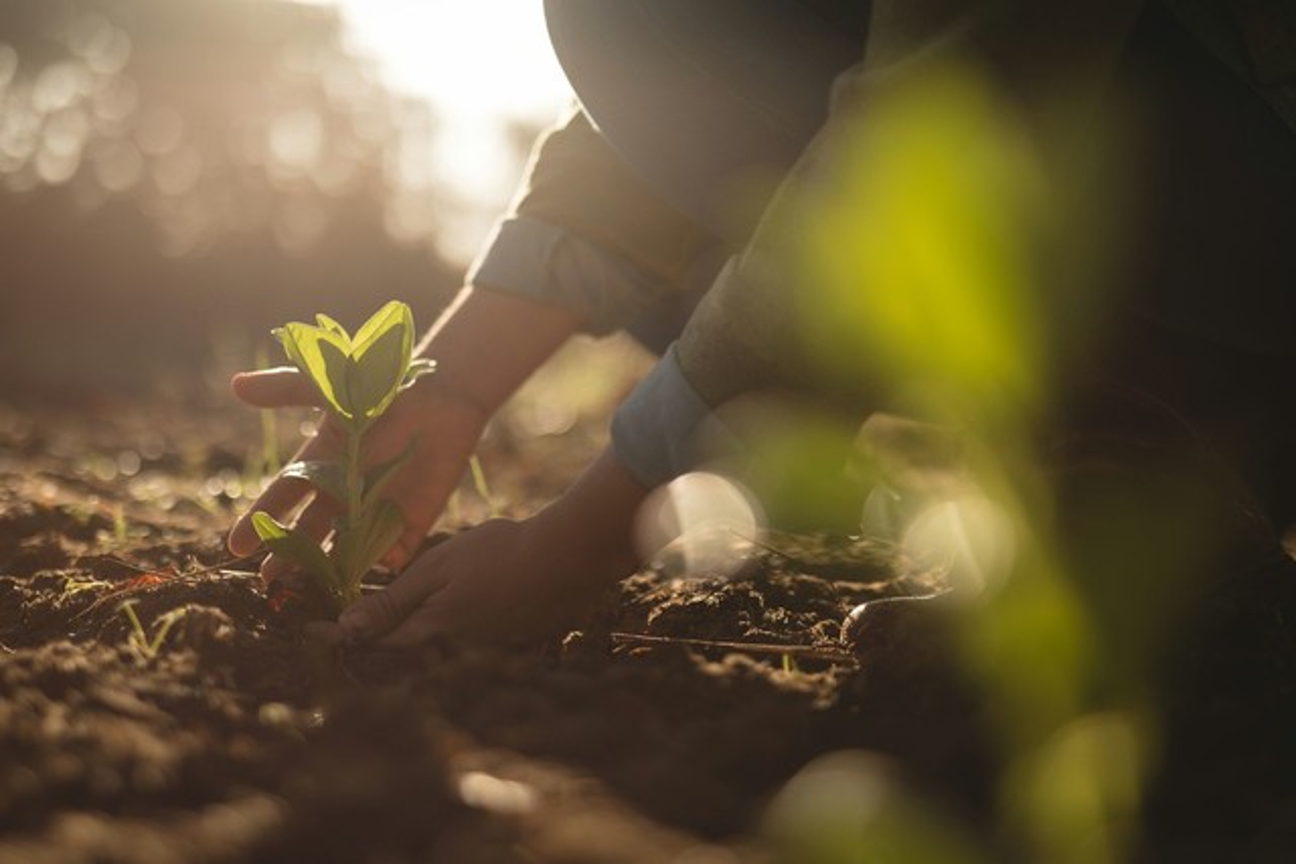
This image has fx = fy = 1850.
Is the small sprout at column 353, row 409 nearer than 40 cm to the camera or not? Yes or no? no
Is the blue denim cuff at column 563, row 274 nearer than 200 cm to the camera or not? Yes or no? yes
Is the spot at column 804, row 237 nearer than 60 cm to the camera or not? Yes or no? no
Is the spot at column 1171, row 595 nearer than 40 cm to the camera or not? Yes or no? no
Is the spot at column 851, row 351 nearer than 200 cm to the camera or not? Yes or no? yes
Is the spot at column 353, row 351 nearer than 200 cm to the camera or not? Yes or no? yes
